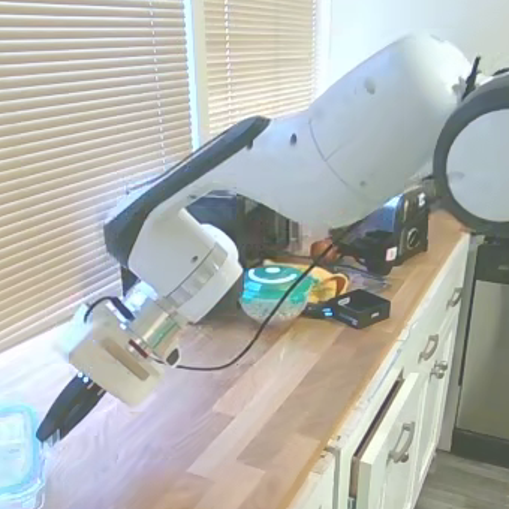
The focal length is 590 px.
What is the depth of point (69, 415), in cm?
76.5
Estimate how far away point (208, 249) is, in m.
0.685
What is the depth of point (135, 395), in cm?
83.9
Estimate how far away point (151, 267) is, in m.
0.671
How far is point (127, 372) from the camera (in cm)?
79.5
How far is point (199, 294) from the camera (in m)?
0.679
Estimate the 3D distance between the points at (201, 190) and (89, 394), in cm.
31.9
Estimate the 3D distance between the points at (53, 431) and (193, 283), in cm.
27.1
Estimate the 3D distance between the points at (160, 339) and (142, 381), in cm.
9.4
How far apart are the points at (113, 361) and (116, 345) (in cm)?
2.4
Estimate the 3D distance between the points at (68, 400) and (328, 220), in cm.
41.0
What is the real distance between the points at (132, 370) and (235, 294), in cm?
19.6
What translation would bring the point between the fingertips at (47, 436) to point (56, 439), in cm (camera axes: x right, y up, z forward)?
1.2, -0.4, -0.1
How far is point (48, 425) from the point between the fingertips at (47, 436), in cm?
1.8
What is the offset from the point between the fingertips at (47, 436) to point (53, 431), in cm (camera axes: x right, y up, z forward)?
1.2, 0.8, -1.4
